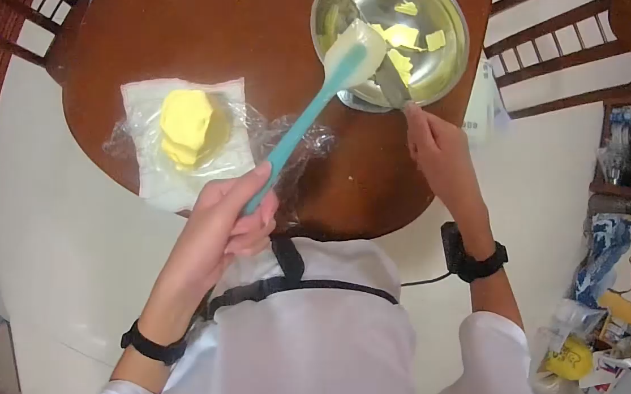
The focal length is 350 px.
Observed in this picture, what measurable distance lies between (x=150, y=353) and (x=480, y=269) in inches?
14.64

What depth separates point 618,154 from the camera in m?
1.314

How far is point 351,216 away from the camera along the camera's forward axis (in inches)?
25.01

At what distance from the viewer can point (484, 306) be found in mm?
377

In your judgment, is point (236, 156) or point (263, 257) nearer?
point (263, 257)

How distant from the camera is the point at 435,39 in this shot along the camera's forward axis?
0.545 meters

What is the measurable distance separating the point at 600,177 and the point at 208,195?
1975 millimetres

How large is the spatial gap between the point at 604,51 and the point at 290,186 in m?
0.773

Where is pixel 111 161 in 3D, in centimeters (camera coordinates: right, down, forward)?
(-39.1, -6.5, 57.8)

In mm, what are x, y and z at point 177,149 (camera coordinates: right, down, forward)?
(-224, -75, 526)

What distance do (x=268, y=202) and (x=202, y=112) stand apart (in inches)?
10.69

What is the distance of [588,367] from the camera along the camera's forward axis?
1295mm

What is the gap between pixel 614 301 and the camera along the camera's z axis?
1.172 m

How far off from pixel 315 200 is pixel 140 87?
390mm

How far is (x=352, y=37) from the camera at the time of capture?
1.117 ft

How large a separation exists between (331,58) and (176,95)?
292mm

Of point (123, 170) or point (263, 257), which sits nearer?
point (263, 257)

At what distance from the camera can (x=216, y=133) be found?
562 millimetres

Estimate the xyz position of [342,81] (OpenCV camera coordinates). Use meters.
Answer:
(0.026, -0.117, 0.337)

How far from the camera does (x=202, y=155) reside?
548 millimetres
